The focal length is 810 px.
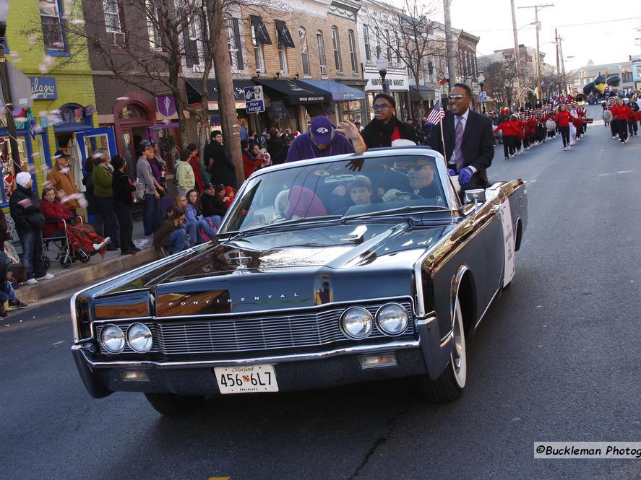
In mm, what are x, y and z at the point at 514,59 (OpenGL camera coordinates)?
(16643, 15524, -69227)

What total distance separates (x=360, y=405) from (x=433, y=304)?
1014 millimetres

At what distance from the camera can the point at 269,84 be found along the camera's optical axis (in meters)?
29.6

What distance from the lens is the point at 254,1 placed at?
92.0 ft

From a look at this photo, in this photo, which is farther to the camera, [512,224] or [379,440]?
[512,224]

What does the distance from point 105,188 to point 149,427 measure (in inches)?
404

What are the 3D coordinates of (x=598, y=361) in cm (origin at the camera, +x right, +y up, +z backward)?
(178, -78, -518)

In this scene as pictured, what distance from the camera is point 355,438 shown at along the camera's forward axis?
4.25 meters

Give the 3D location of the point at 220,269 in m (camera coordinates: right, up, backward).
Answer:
(-0.55, -0.16, -4.44)

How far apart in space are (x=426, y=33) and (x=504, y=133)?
17235 millimetres

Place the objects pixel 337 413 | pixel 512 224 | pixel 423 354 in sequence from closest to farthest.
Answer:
pixel 423 354
pixel 337 413
pixel 512 224

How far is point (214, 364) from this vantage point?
408cm

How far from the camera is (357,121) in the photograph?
34.1m

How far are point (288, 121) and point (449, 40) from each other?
10.3 metres

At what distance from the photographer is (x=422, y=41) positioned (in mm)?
49460

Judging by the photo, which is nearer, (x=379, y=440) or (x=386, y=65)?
(x=379, y=440)

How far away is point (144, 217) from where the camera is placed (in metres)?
16.1

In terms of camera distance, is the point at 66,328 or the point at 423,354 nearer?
the point at 423,354

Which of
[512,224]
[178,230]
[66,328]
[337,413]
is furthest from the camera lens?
[178,230]

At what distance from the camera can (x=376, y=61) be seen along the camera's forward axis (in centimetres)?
4531

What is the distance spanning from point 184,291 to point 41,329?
536 cm

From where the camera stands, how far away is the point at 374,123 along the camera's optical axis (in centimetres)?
976

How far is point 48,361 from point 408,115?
45803mm
